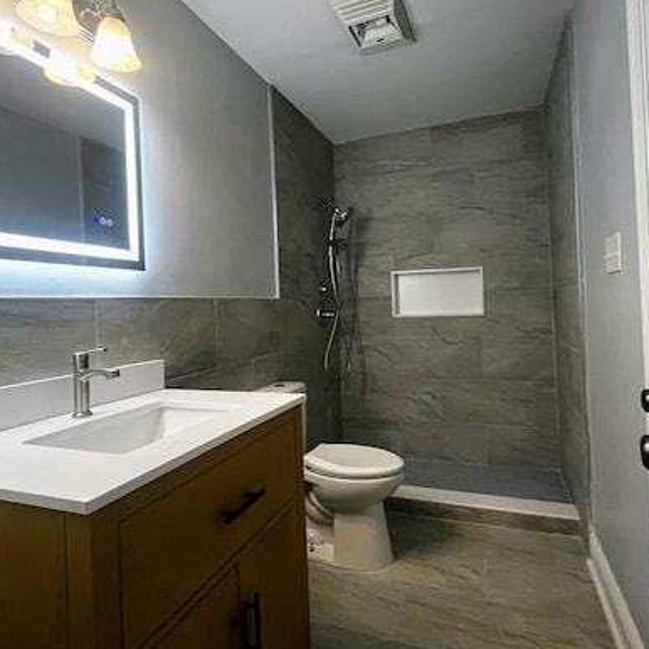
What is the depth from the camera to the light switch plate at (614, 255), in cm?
132.6
